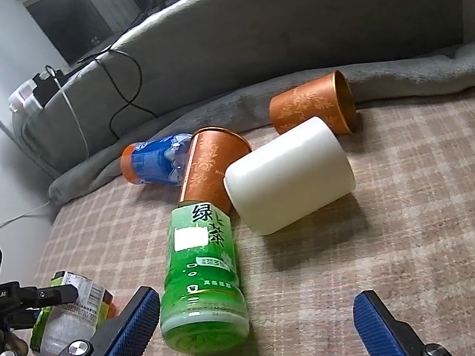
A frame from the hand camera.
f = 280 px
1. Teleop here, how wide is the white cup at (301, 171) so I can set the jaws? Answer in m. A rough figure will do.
Close to 0.07 meters.
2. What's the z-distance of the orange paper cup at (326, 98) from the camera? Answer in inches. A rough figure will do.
Roughly 10 inches.
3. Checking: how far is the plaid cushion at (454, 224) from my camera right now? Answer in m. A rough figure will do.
Depth: 0.19 meters.
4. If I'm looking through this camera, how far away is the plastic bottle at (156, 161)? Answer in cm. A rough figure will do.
Roughly 32 centimeters from the viewpoint.
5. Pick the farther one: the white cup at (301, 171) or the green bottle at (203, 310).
The farther one is the white cup.
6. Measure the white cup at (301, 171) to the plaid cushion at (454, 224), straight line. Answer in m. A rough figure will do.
~0.14 meters
